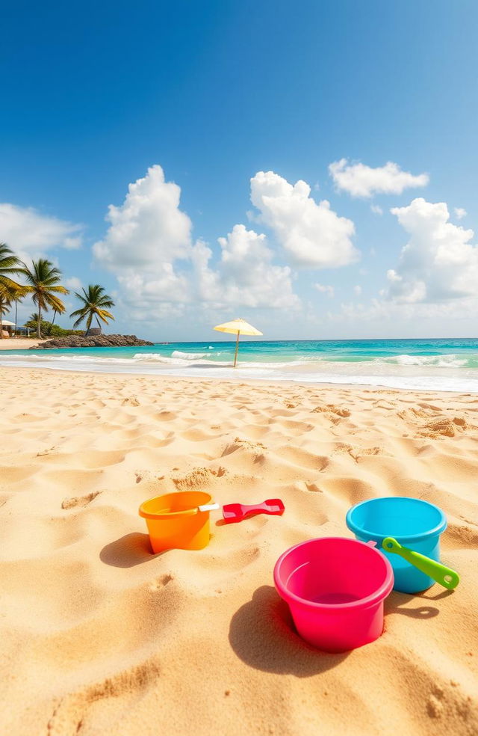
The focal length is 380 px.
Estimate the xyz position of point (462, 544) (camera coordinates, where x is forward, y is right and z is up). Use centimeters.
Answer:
(158, 94, -74)

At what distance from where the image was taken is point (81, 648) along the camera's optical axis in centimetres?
111

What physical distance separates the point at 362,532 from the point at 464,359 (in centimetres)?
1851

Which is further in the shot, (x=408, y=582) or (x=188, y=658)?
(x=408, y=582)

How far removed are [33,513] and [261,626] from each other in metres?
1.32

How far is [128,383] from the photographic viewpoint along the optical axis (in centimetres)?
790

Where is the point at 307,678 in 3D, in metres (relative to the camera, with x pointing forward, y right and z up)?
(0.95, 0.17, -0.78)

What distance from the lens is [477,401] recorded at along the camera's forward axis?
503 cm

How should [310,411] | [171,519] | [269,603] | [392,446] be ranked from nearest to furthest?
[269,603] < [171,519] < [392,446] < [310,411]

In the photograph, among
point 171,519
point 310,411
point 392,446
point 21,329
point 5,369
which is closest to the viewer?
point 171,519

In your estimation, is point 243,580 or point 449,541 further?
point 449,541

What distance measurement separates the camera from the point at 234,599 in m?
1.25

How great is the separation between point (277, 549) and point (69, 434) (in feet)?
7.68

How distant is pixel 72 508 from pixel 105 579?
2.24 feet

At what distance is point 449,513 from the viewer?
181cm

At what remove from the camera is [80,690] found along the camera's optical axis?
94 cm

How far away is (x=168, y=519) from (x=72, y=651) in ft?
1.69

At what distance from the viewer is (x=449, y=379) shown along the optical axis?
844cm

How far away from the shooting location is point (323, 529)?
1707 mm

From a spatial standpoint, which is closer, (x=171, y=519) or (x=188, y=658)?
(x=188, y=658)

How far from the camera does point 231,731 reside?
2.76 feet

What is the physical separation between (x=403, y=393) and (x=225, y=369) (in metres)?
7.50

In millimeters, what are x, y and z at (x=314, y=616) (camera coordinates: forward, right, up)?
(990, 199, -651)
